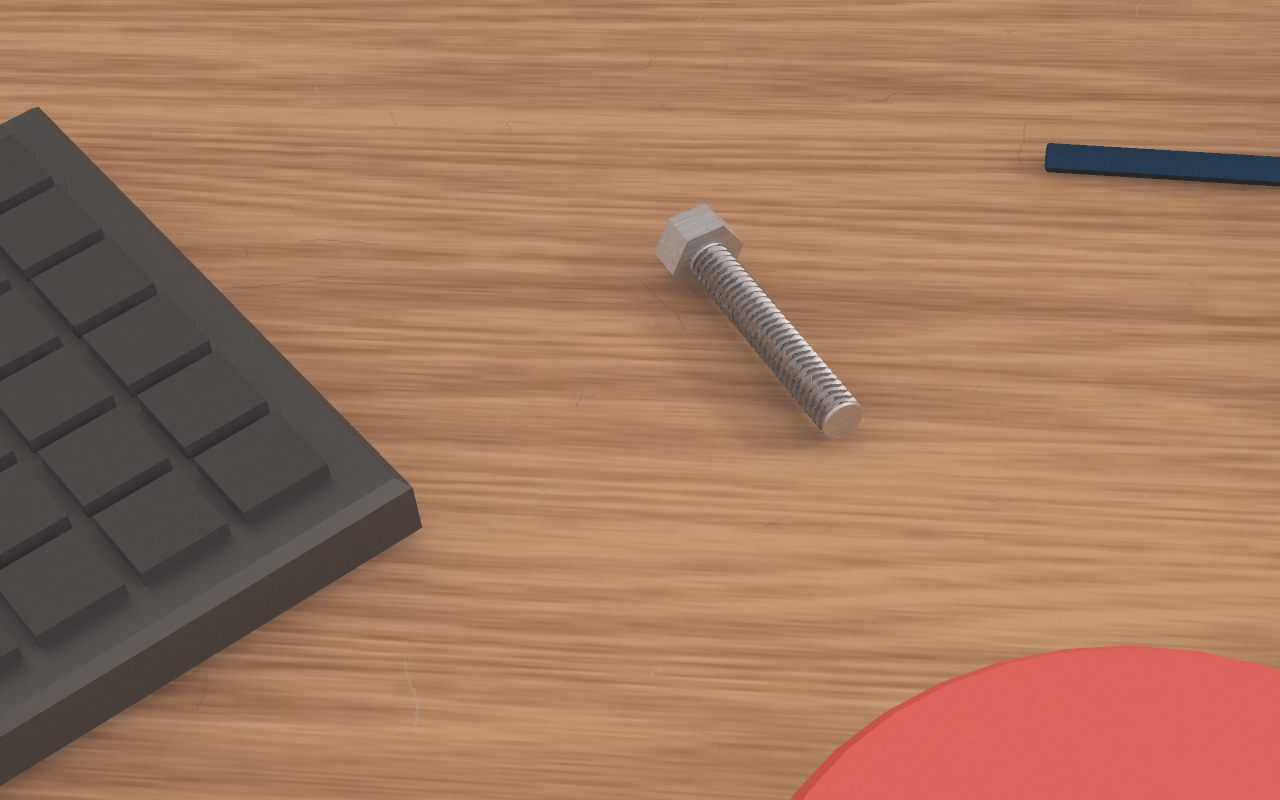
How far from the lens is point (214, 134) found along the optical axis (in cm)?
53.3

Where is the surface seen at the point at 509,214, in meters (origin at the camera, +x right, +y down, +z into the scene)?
(-0.024, -0.034, 0.509)

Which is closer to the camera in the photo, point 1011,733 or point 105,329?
point 1011,733

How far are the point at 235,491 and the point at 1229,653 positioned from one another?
0.522ft

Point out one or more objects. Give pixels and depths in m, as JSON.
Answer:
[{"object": "bolt", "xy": [755, 315], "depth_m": 0.471}]

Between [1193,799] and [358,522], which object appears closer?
[1193,799]

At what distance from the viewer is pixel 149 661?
43.2cm

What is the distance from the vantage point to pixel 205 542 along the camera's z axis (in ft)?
1.441

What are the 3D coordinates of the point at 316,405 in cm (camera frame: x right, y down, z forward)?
(-5.4, 0.1, 46.0)

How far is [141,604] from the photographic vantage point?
1.423ft

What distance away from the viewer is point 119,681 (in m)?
0.430

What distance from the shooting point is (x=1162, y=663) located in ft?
0.974

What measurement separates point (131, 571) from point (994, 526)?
5.46 inches

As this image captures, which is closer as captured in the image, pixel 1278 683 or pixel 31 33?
pixel 1278 683

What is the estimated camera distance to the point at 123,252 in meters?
0.487

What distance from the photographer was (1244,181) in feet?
1.619

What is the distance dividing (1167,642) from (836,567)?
5.4 centimetres

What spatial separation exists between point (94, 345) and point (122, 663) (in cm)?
6.7
